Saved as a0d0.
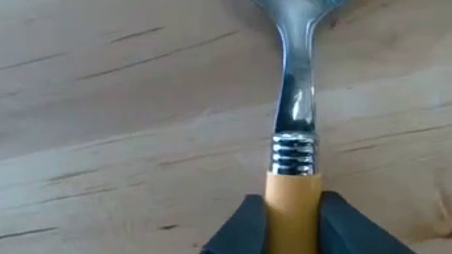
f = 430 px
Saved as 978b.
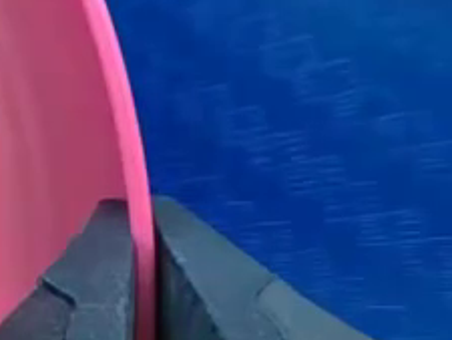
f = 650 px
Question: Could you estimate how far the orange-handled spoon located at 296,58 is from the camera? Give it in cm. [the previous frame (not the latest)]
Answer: 9.7

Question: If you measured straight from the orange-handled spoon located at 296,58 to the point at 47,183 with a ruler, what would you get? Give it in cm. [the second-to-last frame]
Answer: 6.9

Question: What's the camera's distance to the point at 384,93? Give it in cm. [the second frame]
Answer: 18.7

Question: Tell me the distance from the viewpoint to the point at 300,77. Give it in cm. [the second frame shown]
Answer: 19.0

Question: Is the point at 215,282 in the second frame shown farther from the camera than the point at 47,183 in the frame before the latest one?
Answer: no

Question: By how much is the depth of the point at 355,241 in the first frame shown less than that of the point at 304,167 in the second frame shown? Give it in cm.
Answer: 11.5

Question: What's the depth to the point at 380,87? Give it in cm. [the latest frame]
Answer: 18.7

